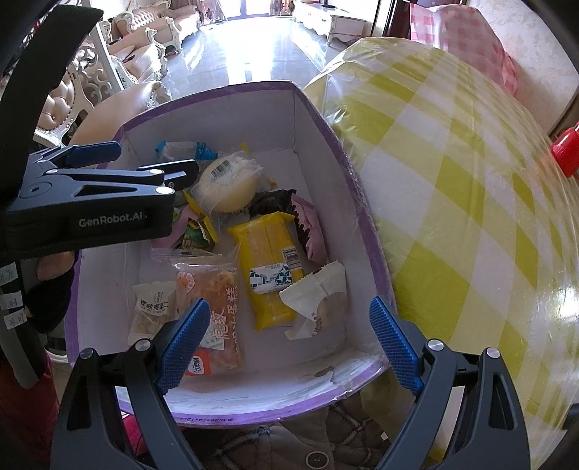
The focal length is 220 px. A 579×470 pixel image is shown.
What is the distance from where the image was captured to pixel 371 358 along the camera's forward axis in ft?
0.418

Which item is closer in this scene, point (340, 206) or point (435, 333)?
point (435, 333)

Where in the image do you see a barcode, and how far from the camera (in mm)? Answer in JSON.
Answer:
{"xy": [220, 170], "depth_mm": 241}

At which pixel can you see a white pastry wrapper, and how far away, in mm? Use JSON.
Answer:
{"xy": [318, 300], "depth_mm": 176}

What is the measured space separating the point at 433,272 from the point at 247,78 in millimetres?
2070

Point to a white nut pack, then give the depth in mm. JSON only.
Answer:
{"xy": [152, 310], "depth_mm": 211}

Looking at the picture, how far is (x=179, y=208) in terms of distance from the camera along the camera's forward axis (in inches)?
10.22

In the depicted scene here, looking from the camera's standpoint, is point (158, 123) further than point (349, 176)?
Yes

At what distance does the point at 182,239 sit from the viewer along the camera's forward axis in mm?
249

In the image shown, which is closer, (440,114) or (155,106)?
(440,114)

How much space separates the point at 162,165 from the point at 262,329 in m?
0.173

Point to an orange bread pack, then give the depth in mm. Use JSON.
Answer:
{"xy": [214, 303], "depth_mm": 173}

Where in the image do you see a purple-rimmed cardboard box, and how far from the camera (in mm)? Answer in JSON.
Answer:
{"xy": [214, 94], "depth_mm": 230}

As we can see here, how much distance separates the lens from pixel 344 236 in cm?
18.8

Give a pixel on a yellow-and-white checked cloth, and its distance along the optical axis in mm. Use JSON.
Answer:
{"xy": [470, 216], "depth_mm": 144}

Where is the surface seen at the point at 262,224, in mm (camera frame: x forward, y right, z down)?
(222, -30, -16)

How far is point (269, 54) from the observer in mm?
1805

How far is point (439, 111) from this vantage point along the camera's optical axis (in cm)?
20.5

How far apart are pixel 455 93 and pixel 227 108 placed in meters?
0.389

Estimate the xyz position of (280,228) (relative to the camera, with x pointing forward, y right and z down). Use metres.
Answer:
(0.225, -0.011, -0.012)

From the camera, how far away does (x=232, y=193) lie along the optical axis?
0.765 ft

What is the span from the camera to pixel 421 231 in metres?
0.136

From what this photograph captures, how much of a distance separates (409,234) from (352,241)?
4.9cm
